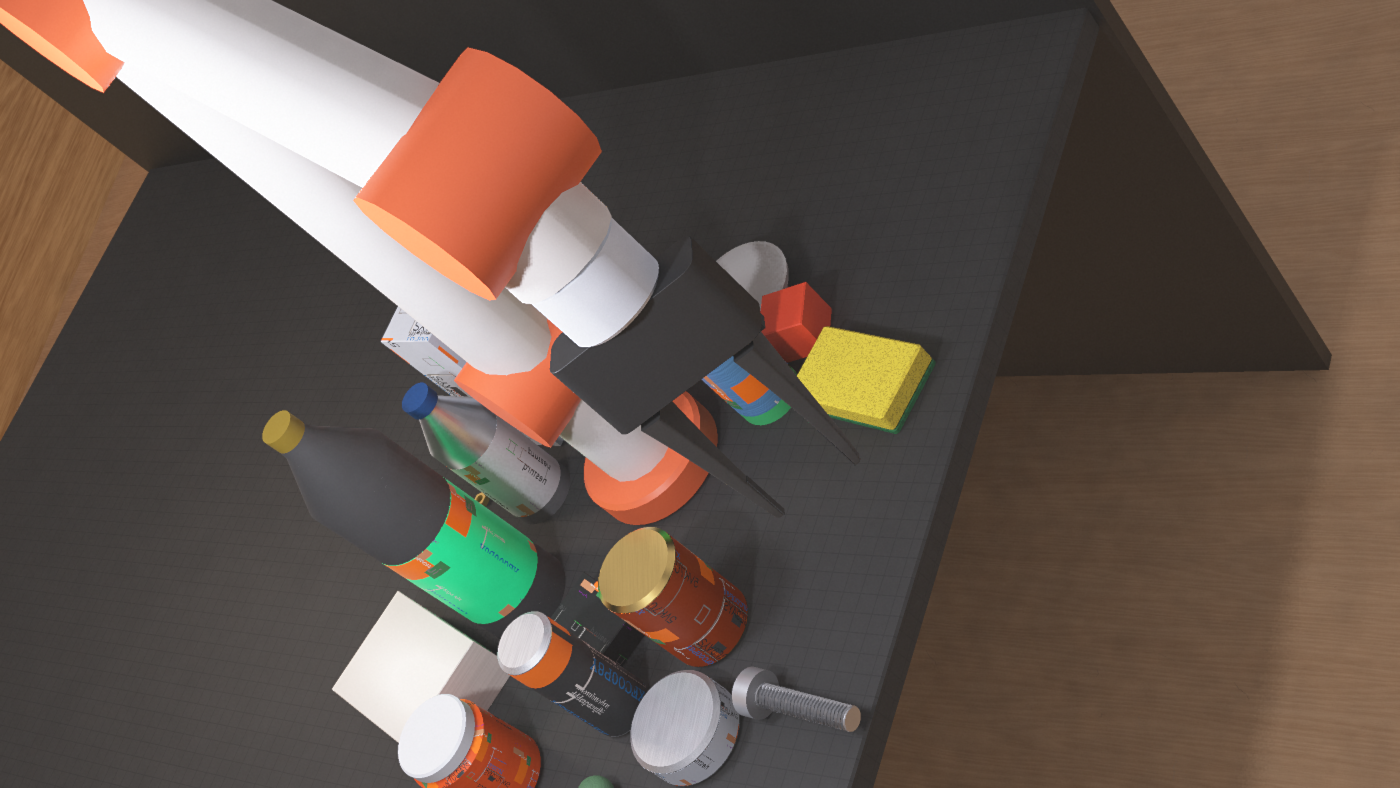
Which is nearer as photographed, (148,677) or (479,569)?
(479,569)

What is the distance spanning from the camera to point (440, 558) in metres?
1.429

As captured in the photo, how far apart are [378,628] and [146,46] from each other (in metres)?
0.682

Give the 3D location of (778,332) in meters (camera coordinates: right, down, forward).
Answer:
(0.067, -0.053, 1.476)

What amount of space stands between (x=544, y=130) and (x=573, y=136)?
0.062ft

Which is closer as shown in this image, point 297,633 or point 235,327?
point 297,633

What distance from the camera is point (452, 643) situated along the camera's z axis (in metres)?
1.488

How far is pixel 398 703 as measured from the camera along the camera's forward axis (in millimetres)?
1489

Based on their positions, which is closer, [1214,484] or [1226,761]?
[1226,761]

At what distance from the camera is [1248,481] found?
191.3 cm

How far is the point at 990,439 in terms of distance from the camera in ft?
7.078

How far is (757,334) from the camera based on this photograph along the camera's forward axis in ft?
3.343

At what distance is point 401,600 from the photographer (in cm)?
156.0

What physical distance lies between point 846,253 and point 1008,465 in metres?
0.663

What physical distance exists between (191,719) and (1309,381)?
4.141ft

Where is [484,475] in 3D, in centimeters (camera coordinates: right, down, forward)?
(-19.2, 7.3, 153.5)

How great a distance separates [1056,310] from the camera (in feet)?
6.593

